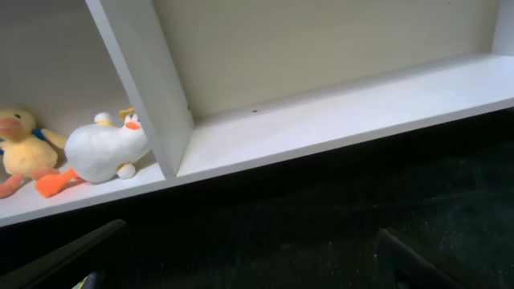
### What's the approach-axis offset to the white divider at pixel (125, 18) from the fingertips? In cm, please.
~23.3cm

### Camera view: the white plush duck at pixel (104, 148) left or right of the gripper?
Left

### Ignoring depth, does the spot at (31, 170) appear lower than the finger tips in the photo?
No

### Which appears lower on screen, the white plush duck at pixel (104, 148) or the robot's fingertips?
The robot's fingertips

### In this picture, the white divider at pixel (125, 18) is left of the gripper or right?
Left

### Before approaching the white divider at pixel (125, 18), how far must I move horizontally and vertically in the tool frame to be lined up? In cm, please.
14.3cm left; 6.2cm up

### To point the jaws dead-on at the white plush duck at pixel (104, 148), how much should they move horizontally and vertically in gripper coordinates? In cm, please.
18.9cm left; 8.0cm down

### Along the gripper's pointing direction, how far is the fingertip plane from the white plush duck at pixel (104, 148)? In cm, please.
~20.5cm

